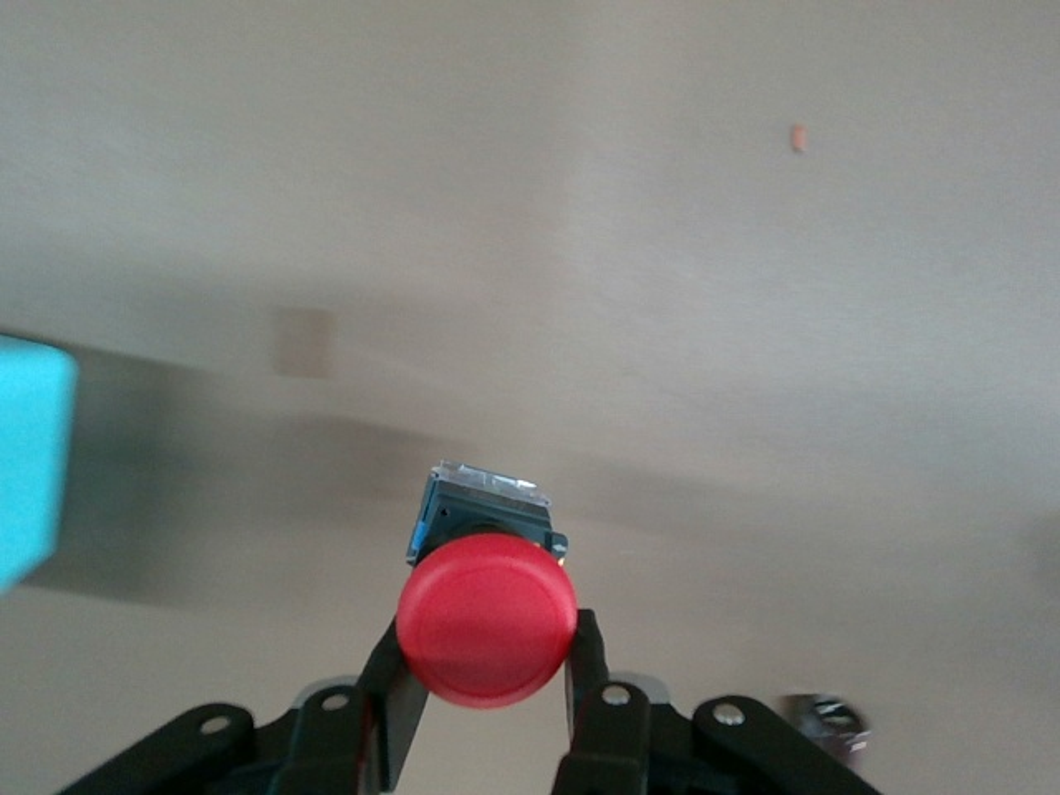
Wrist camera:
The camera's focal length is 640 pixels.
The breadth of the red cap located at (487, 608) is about 3.8 centimetres.
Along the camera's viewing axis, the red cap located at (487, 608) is 13.4 centimetres out.
